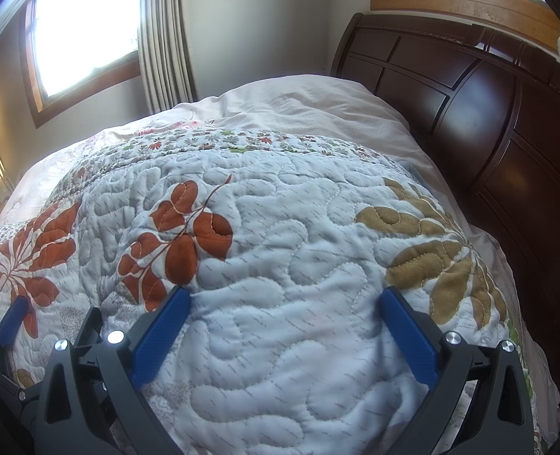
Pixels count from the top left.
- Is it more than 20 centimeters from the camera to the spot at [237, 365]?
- No.
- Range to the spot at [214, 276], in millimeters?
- 106 millimeters.
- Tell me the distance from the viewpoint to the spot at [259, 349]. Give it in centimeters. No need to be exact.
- 8 centimeters.
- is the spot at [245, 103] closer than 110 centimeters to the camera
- Yes.
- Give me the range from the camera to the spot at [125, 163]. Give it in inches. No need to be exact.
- 6 inches.
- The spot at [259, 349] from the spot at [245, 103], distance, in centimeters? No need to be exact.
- 75 centimeters.
